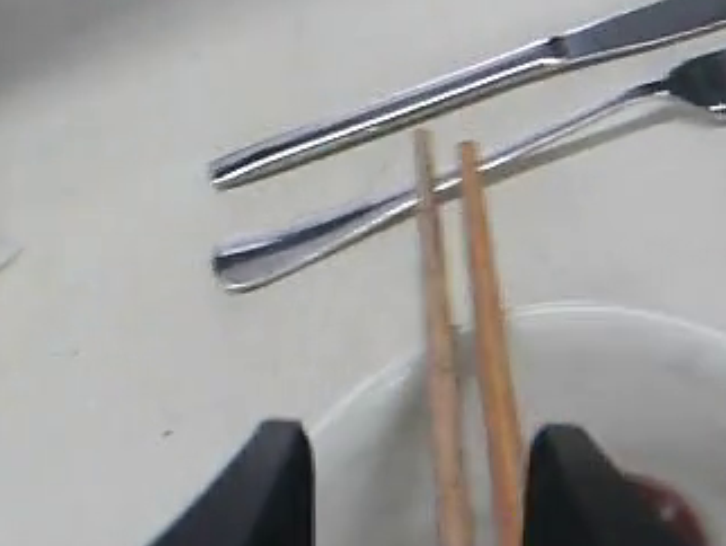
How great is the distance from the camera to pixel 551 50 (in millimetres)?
326

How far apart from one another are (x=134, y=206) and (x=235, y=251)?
0.05m

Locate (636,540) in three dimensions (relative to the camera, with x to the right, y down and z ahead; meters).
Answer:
(0.022, 0.022, 0.091)

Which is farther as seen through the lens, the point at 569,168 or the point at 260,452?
the point at 569,168

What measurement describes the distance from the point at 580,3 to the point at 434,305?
11.2 centimetres

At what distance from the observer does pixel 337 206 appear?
32.4 cm

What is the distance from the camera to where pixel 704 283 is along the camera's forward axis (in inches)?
10.81

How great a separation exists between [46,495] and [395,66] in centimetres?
16.2

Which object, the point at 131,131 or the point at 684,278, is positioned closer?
the point at 684,278

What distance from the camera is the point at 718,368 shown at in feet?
0.69

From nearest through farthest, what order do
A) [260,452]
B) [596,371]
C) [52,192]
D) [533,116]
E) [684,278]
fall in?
1. [260,452]
2. [596,371]
3. [684,278]
4. [533,116]
5. [52,192]

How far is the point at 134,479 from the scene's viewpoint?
0.30m

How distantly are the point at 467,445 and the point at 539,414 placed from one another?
17 millimetres

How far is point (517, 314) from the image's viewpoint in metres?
0.23

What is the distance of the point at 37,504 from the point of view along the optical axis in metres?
0.30

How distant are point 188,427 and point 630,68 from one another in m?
0.16

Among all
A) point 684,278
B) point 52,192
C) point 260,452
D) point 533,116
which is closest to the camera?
point 260,452

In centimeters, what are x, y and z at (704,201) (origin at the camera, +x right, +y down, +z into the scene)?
(8.9, -1.8, 28.6)

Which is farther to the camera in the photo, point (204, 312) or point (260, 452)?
point (204, 312)

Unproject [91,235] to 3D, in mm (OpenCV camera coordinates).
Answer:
(-85, -12, 350)

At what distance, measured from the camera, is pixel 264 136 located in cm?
34.9

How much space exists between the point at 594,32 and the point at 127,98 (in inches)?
6.25

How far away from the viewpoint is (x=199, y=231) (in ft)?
1.10
